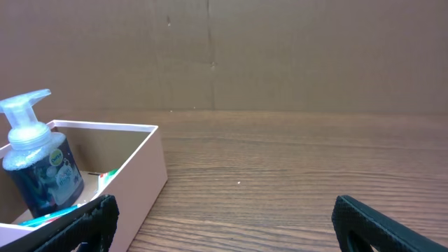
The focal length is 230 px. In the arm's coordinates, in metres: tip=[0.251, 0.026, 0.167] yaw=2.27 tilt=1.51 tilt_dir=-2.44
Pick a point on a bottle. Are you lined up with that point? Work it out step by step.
Bottle: at (39, 165)
Where the gripper would land if lowered straight down: below the image
Error right in the image ~ -0.237 m
Error up in the image ~ 0.158 m
Image right, in the arm's axes = (cos(yaw), sin(yaw)) = (cos(2.27), sin(2.27)) = (-0.644, 0.765)
Image up, in the arm's axes = (-sin(yaw), cos(yaw)) = (-0.765, -0.644)
Move = error right * image right + error up * image up = -0.237 * (-0.644, 0.765) + 0.158 * (-0.765, -0.644) = (0.032, -0.283) m
New position = tip + move = (0.251, 0.026) + (0.032, -0.283) = (0.283, -0.257) m
Distance to move = sqrt(0.032**2 + (-0.283)**2) = 0.285 m
Lined up (within 0.02 m)? 0.285 >= 0.02, so no
